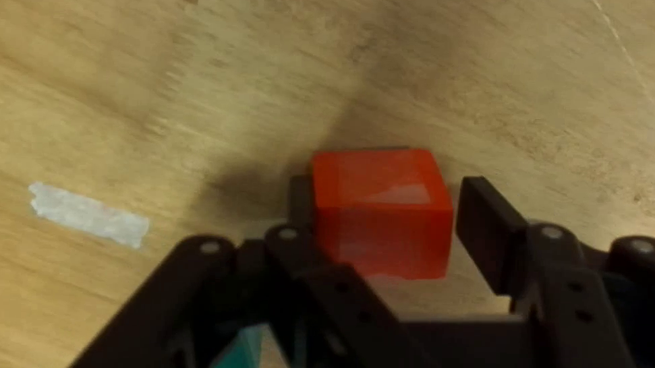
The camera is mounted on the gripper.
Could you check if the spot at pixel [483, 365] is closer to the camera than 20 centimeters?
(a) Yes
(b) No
a
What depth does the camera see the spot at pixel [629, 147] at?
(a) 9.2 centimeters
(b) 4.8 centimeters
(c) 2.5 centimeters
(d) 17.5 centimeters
d
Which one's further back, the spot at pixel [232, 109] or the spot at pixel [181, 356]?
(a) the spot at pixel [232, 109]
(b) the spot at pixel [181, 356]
a
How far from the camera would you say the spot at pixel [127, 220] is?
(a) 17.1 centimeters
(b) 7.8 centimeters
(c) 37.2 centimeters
a
